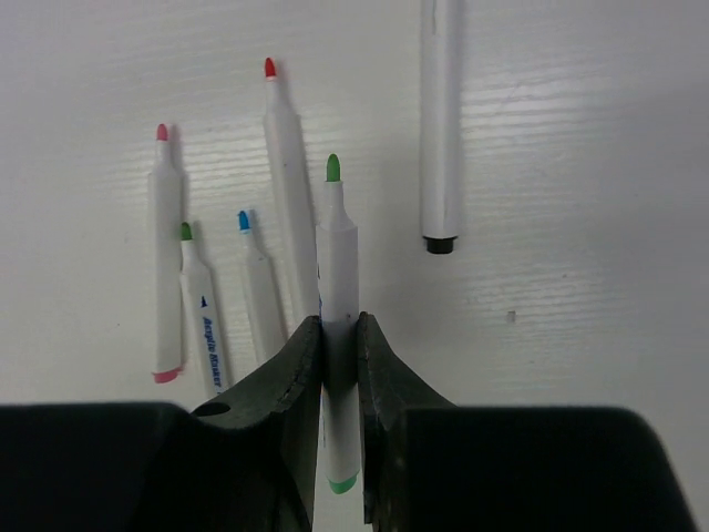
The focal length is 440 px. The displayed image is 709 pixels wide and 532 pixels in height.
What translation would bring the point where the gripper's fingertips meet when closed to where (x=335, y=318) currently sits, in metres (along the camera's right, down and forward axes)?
(-0.001, -0.005, -0.020)

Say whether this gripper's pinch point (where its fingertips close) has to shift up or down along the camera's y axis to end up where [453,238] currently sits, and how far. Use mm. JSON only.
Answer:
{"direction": "up", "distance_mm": 31}

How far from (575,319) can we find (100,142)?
205 mm

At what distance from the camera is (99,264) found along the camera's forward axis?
19.3 centimetres

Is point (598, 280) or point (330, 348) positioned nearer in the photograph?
point (330, 348)

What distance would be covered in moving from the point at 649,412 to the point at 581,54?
0.460ft

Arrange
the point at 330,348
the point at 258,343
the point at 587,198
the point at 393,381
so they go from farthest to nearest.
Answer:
1. the point at 258,343
2. the point at 587,198
3. the point at 330,348
4. the point at 393,381

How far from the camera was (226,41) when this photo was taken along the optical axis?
0.163 meters

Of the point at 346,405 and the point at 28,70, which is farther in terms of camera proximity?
the point at 28,70

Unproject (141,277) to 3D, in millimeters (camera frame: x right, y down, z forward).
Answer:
(-95, 4, 192)

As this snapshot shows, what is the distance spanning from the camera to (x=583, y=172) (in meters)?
0.157

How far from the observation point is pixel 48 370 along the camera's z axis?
211 millimetres

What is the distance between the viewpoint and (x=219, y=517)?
47 mm

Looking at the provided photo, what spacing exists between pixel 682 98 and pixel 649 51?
2.0 centimetres

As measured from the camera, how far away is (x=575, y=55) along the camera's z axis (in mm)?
148

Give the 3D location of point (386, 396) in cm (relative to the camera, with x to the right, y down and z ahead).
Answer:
(0.5, 2.3, 8.0)

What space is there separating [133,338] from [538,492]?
206 mm

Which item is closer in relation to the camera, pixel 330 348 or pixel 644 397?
pixel 330 348

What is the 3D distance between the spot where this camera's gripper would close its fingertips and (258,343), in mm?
55

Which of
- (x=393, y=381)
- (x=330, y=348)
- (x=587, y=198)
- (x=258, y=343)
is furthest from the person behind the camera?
(x=258, y=343)

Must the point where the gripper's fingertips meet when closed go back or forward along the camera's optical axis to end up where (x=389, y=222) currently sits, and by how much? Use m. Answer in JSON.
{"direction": "forward", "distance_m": 0.022}

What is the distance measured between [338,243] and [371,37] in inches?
3.26

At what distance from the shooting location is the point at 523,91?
0.153m

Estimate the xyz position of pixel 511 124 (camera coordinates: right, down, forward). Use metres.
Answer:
(0.055, -0.052, 0.156)

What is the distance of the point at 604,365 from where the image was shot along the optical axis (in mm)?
173

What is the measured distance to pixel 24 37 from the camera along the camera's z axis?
0.173 m

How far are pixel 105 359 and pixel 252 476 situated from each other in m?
0.186
